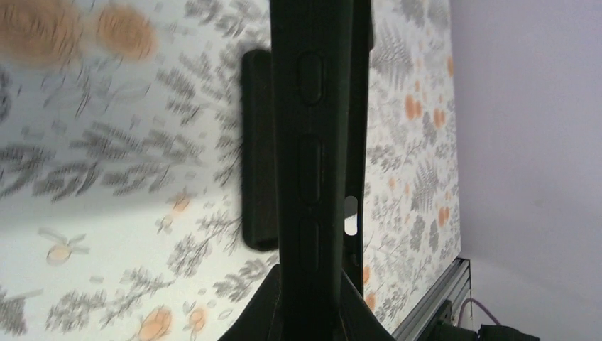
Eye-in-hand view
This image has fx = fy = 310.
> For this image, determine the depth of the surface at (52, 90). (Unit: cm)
I'd say 13.9 cm.
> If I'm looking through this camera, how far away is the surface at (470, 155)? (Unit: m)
0.755 m, roughly.
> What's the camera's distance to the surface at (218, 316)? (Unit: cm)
Somewhere near 20.5 cm.
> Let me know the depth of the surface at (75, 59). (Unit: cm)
Somewhere near 14.6 cm.
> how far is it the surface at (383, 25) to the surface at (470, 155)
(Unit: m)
Approximately 0.480 m.
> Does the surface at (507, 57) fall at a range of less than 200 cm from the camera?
yes
